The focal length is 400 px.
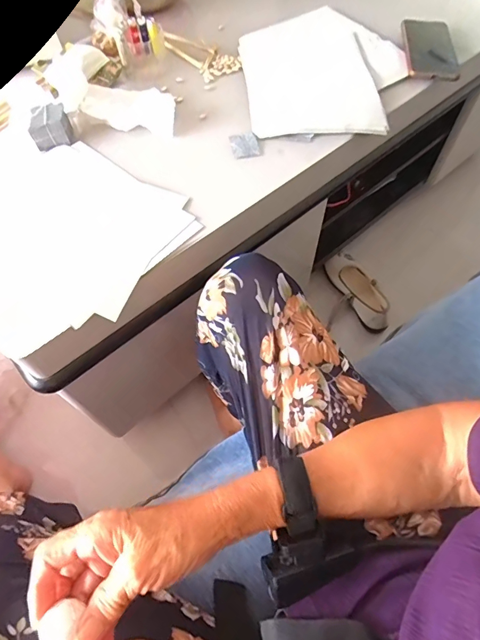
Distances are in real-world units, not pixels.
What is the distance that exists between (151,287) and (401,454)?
453 millimetres

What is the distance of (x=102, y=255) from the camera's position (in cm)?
47.5

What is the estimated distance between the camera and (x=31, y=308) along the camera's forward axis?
0.437m

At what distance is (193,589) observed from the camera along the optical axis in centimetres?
40.0

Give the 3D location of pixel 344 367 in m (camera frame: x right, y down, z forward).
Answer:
(0.105, 0.047, 0.398)

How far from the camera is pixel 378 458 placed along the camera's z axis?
0.317 meters

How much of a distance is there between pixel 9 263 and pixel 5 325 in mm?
90

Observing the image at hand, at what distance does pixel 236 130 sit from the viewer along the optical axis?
1.852 feet

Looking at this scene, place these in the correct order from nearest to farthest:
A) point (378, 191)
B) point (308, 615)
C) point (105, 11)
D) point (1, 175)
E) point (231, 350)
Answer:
point (308, 615), point (231, 350), point (1, 175), point (105, 11), point (378, 191)

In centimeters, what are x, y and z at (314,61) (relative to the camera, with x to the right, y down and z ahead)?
(14.3, -49.9, 76.8)

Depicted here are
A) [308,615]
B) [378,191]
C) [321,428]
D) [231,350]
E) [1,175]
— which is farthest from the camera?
[378,191]

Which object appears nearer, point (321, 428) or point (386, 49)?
point (321, 428)

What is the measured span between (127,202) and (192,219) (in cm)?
9.8

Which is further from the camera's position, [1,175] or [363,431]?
[1,175]

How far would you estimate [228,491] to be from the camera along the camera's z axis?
30.2 centimetres

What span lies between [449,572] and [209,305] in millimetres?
298

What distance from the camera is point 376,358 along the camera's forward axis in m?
0.505

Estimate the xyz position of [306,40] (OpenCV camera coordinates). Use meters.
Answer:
(0.132, -0.555, 0.789)

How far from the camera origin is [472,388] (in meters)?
0.447

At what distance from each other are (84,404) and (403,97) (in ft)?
2.690

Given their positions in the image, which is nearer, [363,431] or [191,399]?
[363,431]

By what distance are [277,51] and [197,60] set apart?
0.915ft

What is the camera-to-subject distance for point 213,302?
42.1cm
